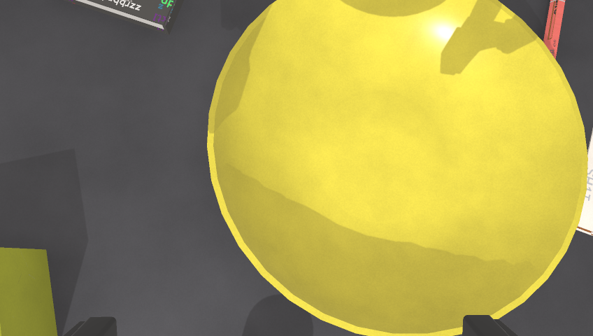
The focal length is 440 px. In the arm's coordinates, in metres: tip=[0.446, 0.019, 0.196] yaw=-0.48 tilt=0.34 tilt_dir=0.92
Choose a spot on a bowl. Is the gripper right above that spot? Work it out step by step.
Bowl: at (397, 159)
Going straight down, the gripper lands at: (277, 298)
Gap right in the picture ≈ 0.070 m
Gap up in the picture ≈ 0.077 m
Picture right, in the arm's axes = (cos(yaw), sin(yaw)) = (cos(-0.48), sin(-0.48)) = (0.887, -0.462)
Picture up, in the arm's axes = (-sin(yaw), cos(yaw)) = (0.462, 0.887)
Move = gap right * picture right + gap up * picture up = 0.070 * (0.887, -0.462) + 0.077 * (0.462, 0.887) = (0.098, 0.036) m
Target = tip + move = (0.446, 0.019) + (0.098, 0.036) = (0.544, 0.055) m
Length of the move = sqrt(0.098^2 + 0.036^2) = 0.104 m
Lined up (within 0.02 m)? 0.104 >= 0.02, so no
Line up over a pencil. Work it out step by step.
Pencil: at (554, 25)
Going straight down, the gripper lands at: (277, 298)
Gap right in the picture ≈ 0.174 m
Gap up in the picture ≈ 0.165 m
Picture right, in the arm's axes = (cos(yaw), sin(yaw)) = (cos(-0.48), sin(-0.48)) = (0.887, -0.462)
Picture up, in the arm's axes = (-sin(yaw), cos(yaw)) = (0.462, 0.887)
Move = gap right * picture right + gap up * picture up = 0.174 * (0.887, -0.462) + 0.165 * (0.462, 0.887) = (0.231, 0.066) m
Target = tip + move = (0.446, 0.019) + (0.231, 0.066) = (0.677, 0.085) m
Length of the move = sqrt(0.231^2 + 0.066^2) = 0.240 m
Already lined up (within 0.02 m)? 0.240 >= 0.02, so no
